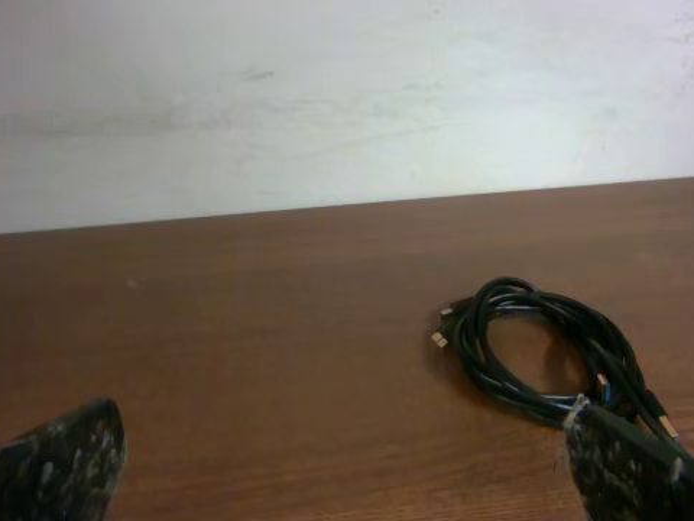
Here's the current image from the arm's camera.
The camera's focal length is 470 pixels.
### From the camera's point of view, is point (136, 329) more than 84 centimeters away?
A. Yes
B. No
B.

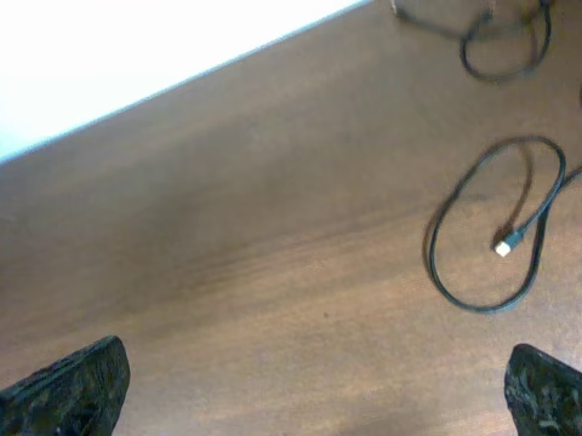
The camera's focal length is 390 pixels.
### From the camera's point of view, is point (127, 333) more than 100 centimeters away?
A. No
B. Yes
A.

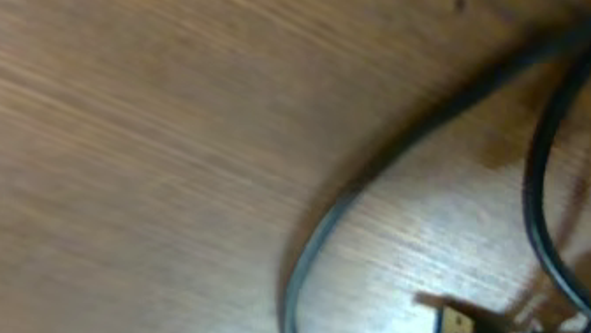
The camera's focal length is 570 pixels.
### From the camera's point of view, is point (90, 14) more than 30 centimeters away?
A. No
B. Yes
A.

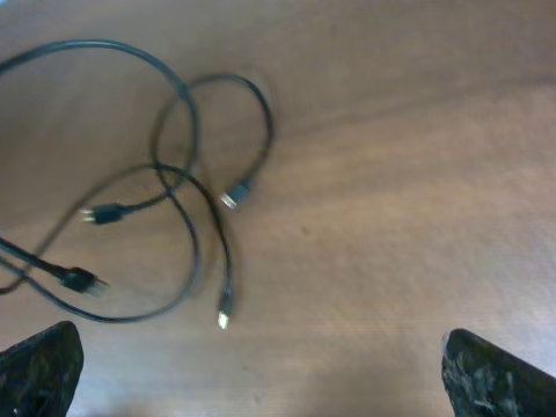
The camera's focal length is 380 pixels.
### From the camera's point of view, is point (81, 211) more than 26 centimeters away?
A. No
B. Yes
B.

